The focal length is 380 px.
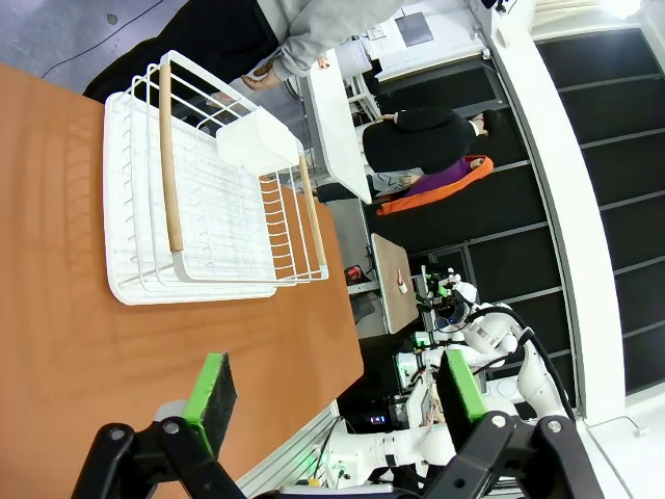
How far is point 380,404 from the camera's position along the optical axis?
6.863 ft

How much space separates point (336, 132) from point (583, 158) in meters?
4.048

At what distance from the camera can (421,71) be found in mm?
4765

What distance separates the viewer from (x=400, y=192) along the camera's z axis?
10.644 feet

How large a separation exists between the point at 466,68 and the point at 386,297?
410.7 centimetres

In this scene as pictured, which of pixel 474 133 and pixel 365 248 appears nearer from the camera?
pixel 474 133

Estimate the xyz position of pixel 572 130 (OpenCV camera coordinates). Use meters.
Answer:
(3.054, -1.594, 3.929)

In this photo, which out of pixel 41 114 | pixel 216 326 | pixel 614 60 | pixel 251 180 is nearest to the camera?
pixel 41 114

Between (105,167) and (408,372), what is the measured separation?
1.982 metres

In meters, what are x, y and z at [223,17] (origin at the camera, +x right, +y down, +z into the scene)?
(-0.275, -0.610, 0.804)

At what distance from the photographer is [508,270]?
440.5 centimetres

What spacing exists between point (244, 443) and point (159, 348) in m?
0.234

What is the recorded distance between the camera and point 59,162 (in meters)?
0.368

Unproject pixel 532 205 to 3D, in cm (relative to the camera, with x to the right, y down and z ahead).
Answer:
(254.1, -64.0, 428.4)

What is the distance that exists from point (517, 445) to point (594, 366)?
5130 millimetres

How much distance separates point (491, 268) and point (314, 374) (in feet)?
13.596

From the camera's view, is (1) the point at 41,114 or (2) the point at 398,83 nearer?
(1) the point at 41,114

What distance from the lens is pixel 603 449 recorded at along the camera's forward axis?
3.052 m

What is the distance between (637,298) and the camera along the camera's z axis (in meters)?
3.666

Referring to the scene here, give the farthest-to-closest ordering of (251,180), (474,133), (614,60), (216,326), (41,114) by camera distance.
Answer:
(614,60), (474,133), (251,180), (216,326), (41,114)

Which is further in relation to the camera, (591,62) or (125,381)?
(591,62)

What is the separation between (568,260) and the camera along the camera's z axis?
13.114 ft

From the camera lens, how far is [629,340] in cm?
369.2
